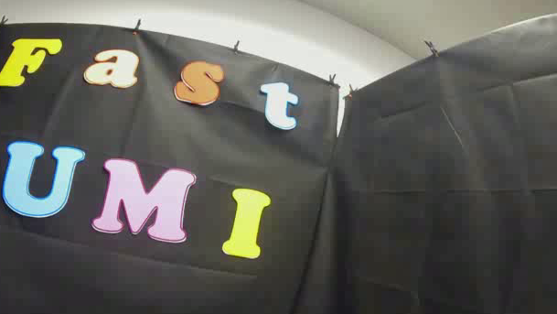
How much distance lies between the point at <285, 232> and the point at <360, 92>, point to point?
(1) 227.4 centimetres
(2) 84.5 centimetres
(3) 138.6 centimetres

(2) 84.5 centimetres

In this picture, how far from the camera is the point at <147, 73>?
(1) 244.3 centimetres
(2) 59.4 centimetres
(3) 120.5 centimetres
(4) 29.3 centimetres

(3) 120.5 centimetres

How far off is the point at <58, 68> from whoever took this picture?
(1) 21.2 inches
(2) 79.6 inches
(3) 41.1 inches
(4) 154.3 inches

(3) 41.1 inches

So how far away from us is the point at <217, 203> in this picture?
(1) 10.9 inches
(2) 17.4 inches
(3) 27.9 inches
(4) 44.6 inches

(4) 44.6 inches

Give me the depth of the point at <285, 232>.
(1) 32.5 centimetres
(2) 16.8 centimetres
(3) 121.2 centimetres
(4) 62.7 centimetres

(3) 121.2 centimetres

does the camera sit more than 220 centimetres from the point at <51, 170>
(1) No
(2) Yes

(1) No

